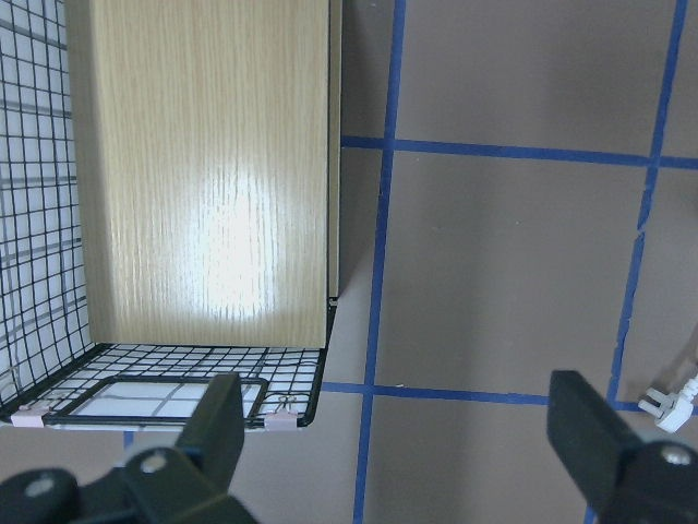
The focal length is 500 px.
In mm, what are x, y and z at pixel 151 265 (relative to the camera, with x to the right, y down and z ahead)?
(-165, 4, 410)

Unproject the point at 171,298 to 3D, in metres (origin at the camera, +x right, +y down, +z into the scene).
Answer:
(-0.149, 0.031, 0.414)

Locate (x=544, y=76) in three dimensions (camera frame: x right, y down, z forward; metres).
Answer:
(0.172, -0.166, 0.454)

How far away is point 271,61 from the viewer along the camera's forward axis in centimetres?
39.3

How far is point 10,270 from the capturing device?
373 millimetres

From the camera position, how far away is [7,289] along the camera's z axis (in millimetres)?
371

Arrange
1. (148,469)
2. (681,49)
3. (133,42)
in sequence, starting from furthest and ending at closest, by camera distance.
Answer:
1. (681,49)
2. (133,42)
3. (148,469)

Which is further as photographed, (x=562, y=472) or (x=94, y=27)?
(x=562, y=472)

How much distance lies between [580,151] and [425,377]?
25.5 cm

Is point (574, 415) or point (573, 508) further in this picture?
point (573, 508)

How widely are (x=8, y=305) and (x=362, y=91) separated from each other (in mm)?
332

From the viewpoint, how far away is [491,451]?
19.43 inches

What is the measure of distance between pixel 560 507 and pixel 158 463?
1.679 ft

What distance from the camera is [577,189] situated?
0.465 metres

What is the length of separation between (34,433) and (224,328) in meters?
0.251

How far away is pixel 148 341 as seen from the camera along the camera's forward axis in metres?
0.420

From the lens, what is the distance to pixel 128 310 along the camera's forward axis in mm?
416

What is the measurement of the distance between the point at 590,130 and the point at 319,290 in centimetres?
28.6

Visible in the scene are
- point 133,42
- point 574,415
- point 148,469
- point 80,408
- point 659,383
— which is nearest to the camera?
point 148,469

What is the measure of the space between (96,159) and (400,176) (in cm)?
25.6

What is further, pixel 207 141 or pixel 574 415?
pixel 207 141

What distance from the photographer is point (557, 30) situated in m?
0.449

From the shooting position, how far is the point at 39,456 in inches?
19.80
